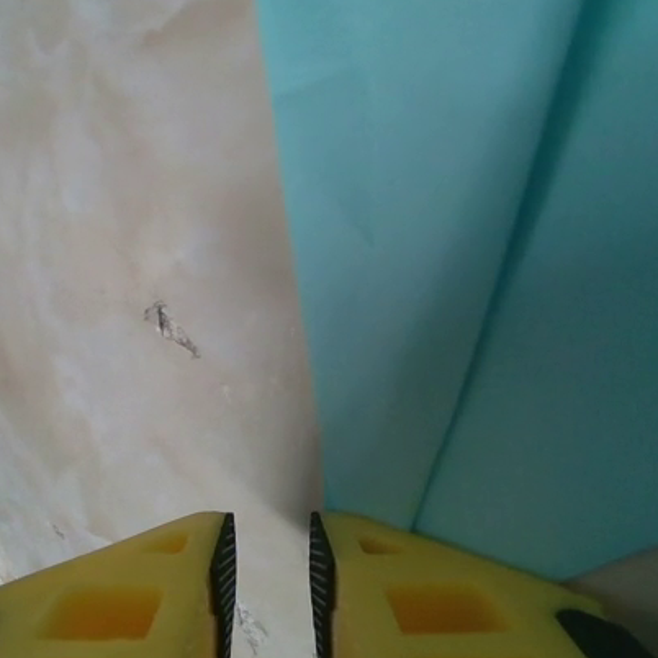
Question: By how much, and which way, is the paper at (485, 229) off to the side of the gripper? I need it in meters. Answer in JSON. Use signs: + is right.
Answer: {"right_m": 0.021}

